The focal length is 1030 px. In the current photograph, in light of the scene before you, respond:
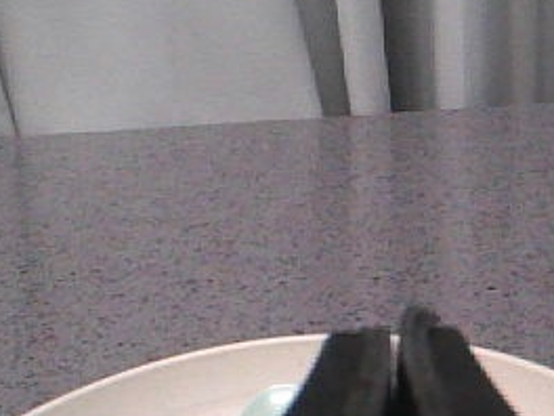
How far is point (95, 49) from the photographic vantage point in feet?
2.130

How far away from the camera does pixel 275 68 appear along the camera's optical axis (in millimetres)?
646

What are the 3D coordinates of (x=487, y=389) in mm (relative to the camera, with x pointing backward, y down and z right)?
(-103, 18, 21)

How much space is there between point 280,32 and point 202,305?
265mm

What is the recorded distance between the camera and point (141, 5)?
636 millimetres

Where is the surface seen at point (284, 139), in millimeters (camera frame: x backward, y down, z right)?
(-624, -41, 4)

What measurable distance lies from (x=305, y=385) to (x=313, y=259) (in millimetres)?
345

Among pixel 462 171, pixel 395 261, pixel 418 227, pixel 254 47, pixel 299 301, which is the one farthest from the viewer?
pixel 254 47

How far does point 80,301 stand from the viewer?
0.435 m

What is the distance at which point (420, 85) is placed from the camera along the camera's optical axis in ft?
2.170

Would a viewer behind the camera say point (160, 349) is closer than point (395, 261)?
Yes

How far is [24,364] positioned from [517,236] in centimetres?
21.0

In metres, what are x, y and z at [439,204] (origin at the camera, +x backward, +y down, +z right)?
(-0.494, -0.001, 0.079)

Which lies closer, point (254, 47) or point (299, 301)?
point (299, 301)

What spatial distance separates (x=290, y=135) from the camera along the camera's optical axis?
0.632 metres

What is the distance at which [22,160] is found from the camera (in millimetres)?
632

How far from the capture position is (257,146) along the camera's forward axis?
0.615 m

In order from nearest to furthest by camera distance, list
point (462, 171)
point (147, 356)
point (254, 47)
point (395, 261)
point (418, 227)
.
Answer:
point (147, 356) < point (395, 261) < point (418, 227) < point (462, 171) < point (254, 47)

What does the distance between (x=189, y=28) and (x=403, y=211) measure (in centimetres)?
21.6

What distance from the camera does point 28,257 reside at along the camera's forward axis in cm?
48.8

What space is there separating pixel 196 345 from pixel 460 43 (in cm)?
32.0

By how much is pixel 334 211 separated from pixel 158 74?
20.0 centimetres

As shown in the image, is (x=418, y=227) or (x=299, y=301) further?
(x=418, y=227)
